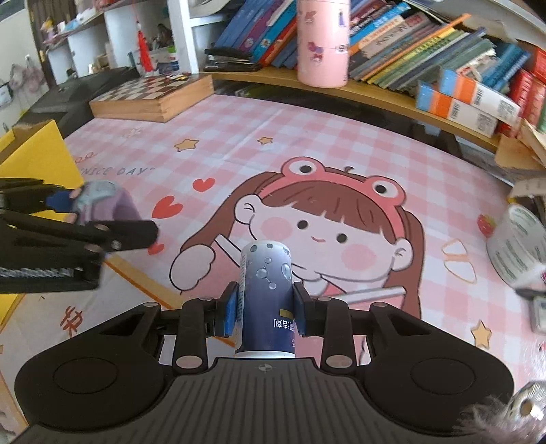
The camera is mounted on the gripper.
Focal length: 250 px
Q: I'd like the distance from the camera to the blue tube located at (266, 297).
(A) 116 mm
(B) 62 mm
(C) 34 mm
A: (A) 116 mm
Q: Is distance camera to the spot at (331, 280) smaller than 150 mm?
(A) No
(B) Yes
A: (A) No
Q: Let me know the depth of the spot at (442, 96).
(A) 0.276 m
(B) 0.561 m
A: (A) 0.276 m
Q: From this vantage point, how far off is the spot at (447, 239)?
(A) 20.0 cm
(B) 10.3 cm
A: (A) 20.0 cm
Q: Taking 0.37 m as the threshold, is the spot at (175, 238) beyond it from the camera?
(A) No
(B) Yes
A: (A) No
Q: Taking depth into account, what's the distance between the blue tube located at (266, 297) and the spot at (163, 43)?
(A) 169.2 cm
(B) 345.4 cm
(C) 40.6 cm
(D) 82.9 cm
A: (D) 82.9 cm
